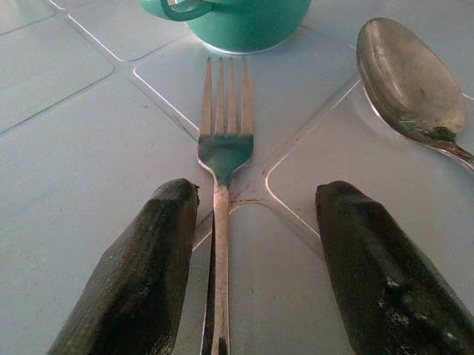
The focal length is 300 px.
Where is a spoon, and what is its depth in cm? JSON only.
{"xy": [404, 82], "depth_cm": 11.8}
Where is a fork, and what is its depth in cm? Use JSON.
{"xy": [223, 148], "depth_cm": 12.2}
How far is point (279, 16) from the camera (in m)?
0.14
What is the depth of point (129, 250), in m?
0.07
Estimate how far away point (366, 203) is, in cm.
8.3
